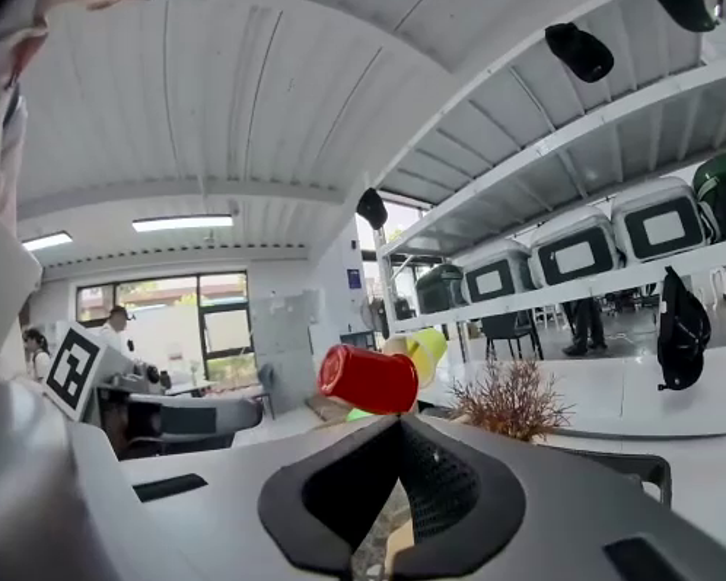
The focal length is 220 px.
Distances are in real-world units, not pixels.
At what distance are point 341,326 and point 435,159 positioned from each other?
143.95 inches

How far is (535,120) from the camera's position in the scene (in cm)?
72.4

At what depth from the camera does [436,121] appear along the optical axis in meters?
0.805

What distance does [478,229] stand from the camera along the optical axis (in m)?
1.060

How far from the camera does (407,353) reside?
241mm

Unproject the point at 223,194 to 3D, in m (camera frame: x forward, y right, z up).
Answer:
(2.143, -1.497, 1.023)

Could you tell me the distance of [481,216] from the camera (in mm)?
916

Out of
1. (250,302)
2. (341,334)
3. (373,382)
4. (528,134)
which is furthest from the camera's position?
(341,334)

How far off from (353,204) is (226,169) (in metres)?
1.484

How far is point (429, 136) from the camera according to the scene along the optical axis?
0.906 metres

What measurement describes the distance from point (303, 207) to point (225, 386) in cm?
320.6

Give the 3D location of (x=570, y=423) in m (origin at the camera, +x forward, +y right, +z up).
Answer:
(0.387, 0.572, -0.373)

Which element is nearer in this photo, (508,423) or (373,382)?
(373,382)

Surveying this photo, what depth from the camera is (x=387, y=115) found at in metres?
1.753

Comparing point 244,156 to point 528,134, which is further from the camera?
point 244,156

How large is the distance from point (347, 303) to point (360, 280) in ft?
2.128

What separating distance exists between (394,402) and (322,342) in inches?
159.41

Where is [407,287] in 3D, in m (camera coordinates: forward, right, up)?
(5.554, 1.130, 0.082)

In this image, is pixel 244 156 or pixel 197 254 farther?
pixel 197 254

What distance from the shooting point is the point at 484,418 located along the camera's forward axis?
281 millimetres

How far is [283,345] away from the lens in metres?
3.693

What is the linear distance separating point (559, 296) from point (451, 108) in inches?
33.25

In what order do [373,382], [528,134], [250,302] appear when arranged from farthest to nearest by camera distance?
[250,302] → [528,134] → [373,382]
